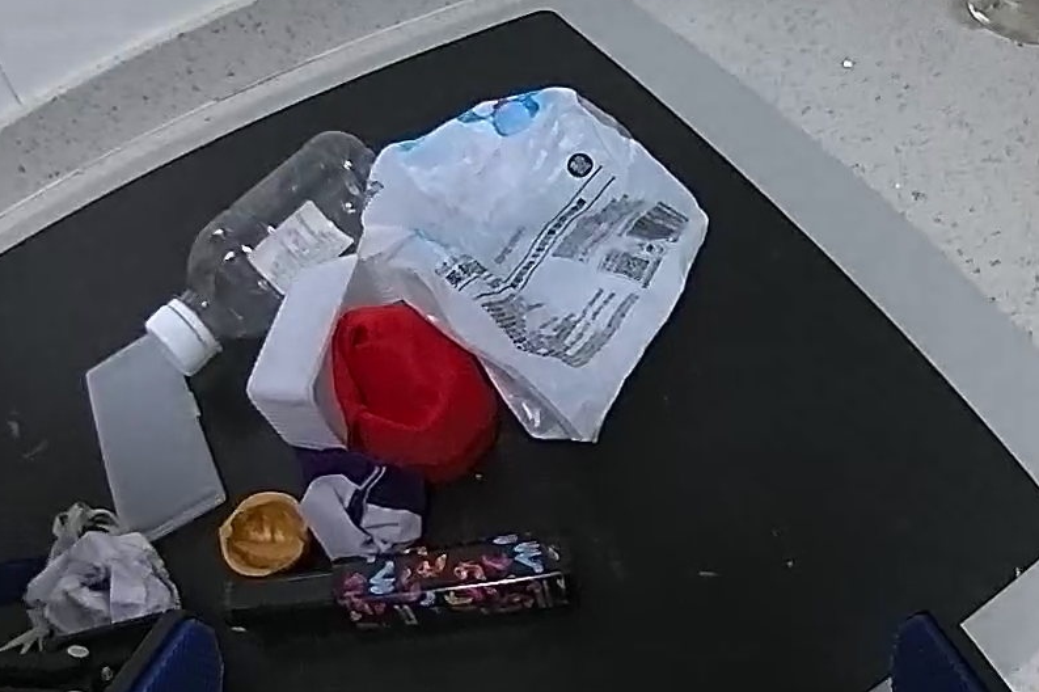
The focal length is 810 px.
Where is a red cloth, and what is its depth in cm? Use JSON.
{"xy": [415, 392], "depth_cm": 27.9}
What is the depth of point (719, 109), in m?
0.422
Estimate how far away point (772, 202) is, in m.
0.375
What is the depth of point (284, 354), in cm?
29.1
